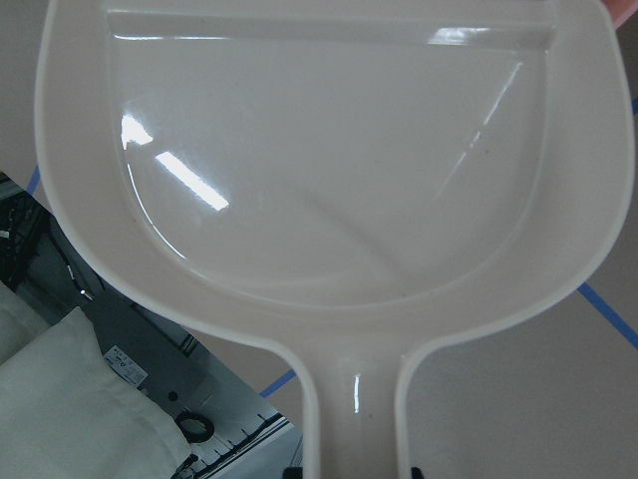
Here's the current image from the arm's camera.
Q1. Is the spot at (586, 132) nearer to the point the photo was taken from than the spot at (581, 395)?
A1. yes

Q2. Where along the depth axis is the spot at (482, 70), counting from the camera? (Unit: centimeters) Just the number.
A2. 21.8

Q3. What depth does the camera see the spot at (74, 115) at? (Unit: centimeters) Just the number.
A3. 19.1

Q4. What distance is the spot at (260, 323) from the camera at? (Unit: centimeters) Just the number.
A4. 16.2

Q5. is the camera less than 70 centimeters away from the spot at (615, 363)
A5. yes

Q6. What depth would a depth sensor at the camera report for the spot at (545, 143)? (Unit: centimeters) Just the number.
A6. 21.1

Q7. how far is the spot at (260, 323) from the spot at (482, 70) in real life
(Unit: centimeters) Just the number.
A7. 15.7

